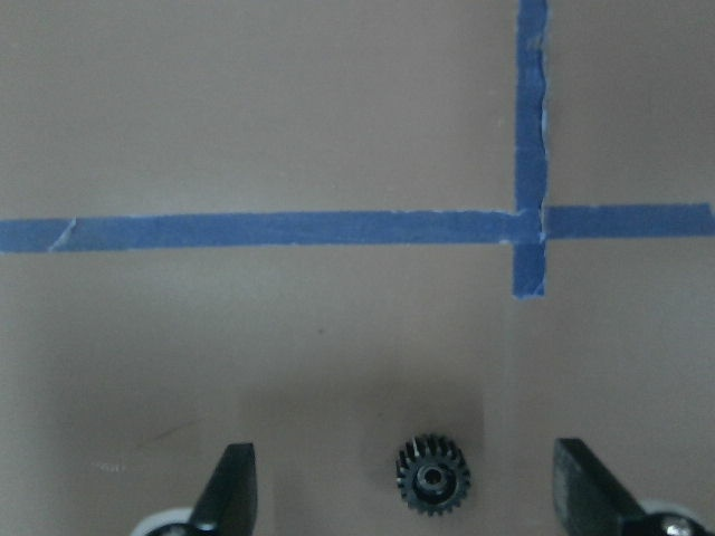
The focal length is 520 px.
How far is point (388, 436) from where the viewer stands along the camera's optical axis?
6.36 inches

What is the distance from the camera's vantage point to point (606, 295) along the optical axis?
157mm

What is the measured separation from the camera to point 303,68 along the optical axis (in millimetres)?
151

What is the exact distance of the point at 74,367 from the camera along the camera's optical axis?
159 millimetres

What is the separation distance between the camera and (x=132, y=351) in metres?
0.159

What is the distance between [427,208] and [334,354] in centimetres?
5.3

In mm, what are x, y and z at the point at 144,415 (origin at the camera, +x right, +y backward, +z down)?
(-67, -161, 45)

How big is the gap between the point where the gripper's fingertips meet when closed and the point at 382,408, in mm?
16

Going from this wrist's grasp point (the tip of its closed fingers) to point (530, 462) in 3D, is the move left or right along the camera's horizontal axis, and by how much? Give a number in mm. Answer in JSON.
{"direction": "right", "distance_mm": 41}

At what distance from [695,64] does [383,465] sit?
152mm

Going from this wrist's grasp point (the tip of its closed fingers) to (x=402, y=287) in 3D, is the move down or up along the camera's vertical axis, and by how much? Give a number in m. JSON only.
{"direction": "up", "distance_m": 0.052}

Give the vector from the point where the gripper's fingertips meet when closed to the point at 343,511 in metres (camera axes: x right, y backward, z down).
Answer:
(-0.018, -0.004, 0.019)

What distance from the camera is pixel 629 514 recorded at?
0.363ft

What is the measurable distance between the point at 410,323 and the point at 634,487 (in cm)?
8.9

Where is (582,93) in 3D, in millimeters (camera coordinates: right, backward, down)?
(65, -152, -52)

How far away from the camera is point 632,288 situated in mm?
157

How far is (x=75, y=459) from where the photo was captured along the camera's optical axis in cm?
16.2

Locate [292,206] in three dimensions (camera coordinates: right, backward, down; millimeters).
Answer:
(-20, -155, -19)

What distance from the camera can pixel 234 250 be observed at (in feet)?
0.511

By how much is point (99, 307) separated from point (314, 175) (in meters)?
0.077

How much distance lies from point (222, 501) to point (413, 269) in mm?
81

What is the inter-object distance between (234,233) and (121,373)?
56 millimetres
